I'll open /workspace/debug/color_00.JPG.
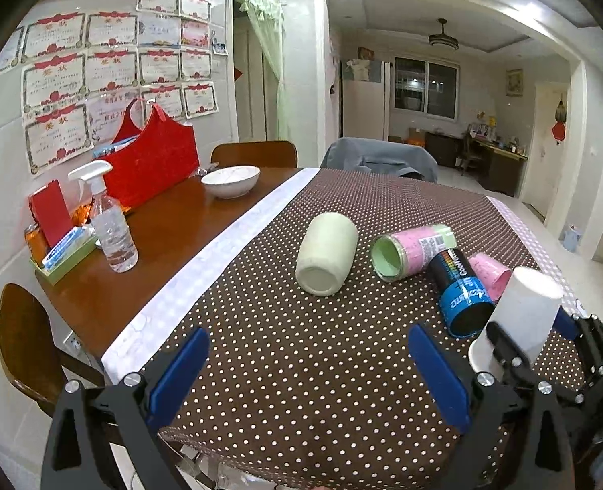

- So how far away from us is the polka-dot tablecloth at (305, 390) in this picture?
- 20.7 cm
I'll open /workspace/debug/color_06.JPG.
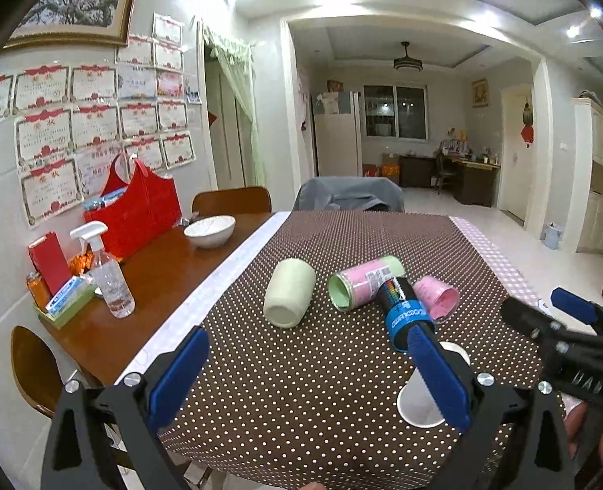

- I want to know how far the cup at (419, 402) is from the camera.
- 19.6 cm
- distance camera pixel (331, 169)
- 391.4 cm
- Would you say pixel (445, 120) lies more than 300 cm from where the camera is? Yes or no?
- Yes
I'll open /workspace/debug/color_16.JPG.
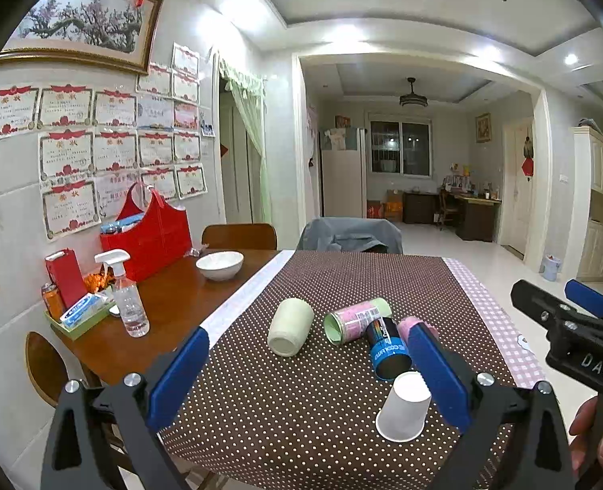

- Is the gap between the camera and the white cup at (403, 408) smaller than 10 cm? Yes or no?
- No
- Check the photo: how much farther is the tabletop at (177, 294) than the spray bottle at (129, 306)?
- 22.7 cm
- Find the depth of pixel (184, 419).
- 27.7 cm
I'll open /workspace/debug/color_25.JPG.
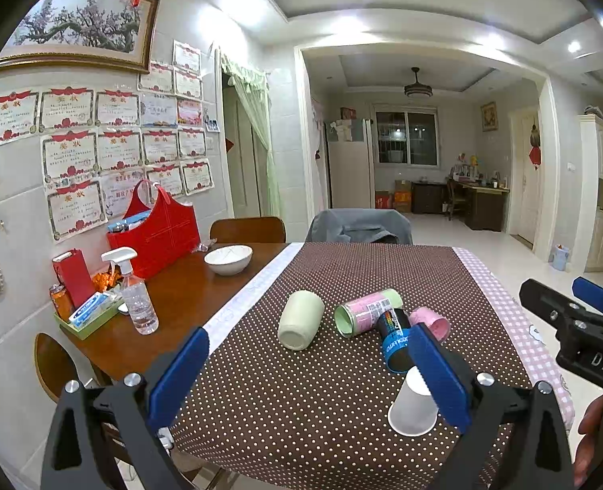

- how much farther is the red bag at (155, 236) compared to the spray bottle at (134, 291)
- 36.6 cm
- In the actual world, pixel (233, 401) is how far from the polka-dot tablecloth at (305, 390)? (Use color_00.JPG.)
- 7.1 cm
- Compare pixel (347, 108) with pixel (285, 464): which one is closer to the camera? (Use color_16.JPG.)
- Pixel (285, 464)
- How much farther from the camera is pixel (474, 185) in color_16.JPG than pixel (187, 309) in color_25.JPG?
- 343.8 cm
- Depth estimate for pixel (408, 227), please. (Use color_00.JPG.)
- 48.0 cm
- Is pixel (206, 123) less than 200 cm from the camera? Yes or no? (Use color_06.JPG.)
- Yes
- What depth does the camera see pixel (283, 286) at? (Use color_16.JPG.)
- 71.9 cm
